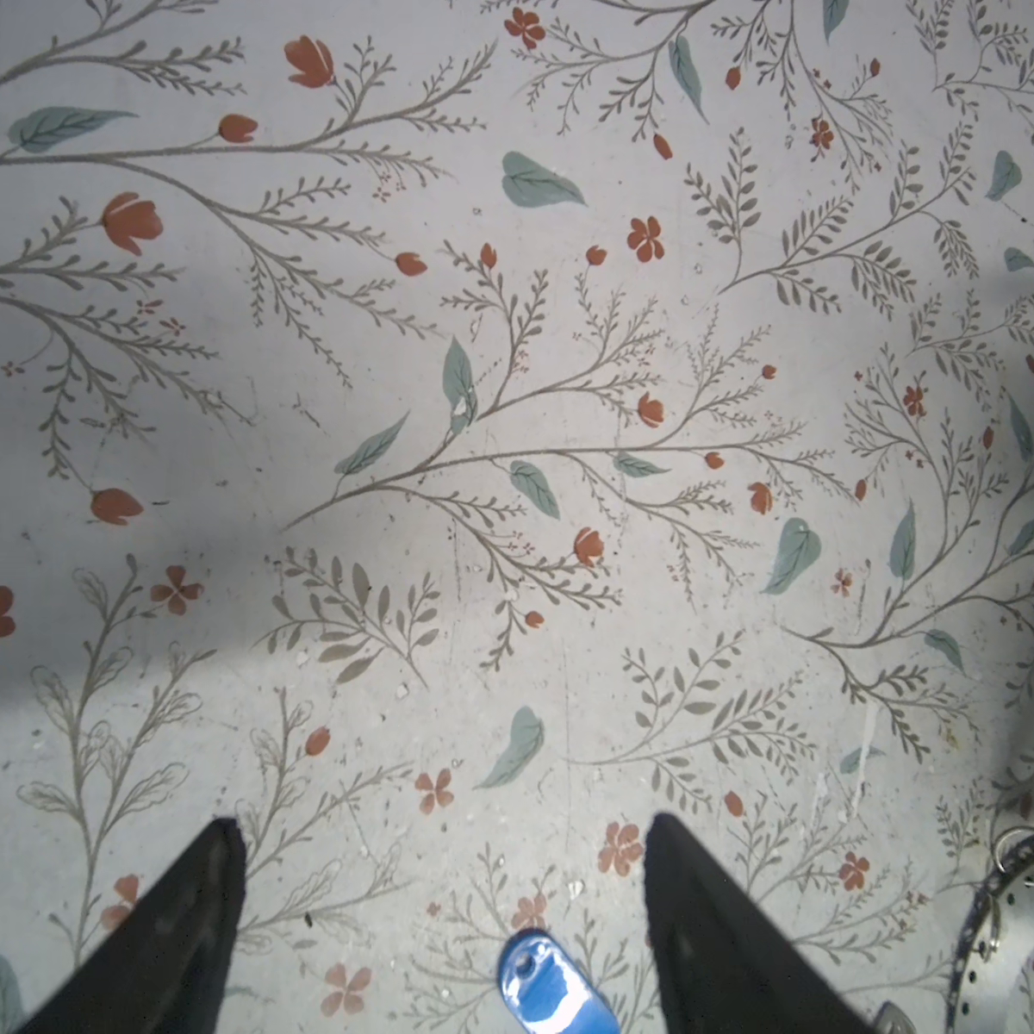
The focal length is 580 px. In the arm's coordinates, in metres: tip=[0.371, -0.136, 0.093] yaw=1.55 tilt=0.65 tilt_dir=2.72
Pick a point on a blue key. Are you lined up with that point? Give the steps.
Blue key: pixel (551, 999)
Spot straight below the gripper: (356, 740)
Offset right in the picture ≈ 0.062 m
Offset up in the picture ≈ -0.077 m
Picture right, in the arm's axes = (cos(yaw), sin(yaw)) = (cos(1.55), sin(1.55)) = (0.021, 1.000)
Picture up, in the arm's axes = (-sin(yaw), cos(yaw)) = (-1.000, 0.021)
Move = offset right × picture right + offset up × picture up = 0.062 × (0.021, 1.000) + (-0.077) × (-1.000, 0.021) = (0.078, 0.060) m
New position = tip + move = (0.371, -0.136) + (0.078, 0.060) = (0.449, -0.076) m
Length of the move = √(0.078² + 0.060²) = 0.098 m
Lined up (within 0.02 m)? 0.098 ≥ 0.02, so no
